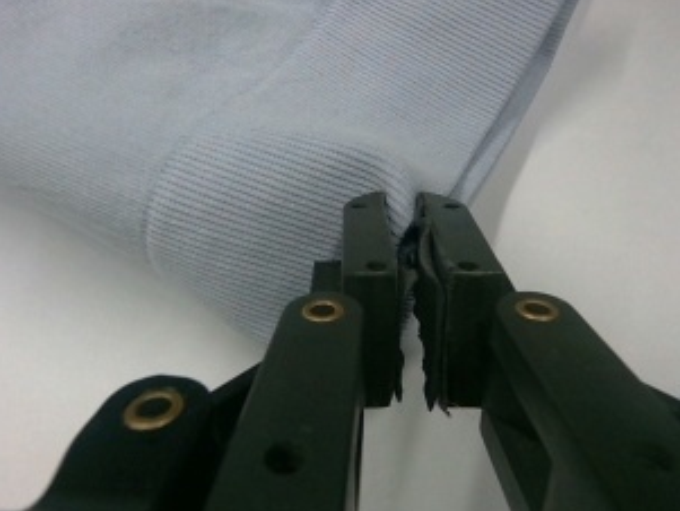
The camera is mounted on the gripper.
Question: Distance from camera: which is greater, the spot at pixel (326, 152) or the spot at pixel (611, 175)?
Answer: The spot at pixel (611, 175).

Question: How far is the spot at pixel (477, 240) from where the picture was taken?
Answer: About 89 mm.

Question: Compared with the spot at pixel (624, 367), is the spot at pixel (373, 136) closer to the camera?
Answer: No.

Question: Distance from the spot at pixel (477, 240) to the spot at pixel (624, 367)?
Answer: About 35 mm.

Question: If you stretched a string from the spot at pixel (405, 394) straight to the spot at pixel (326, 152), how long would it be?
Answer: About 57 mm.

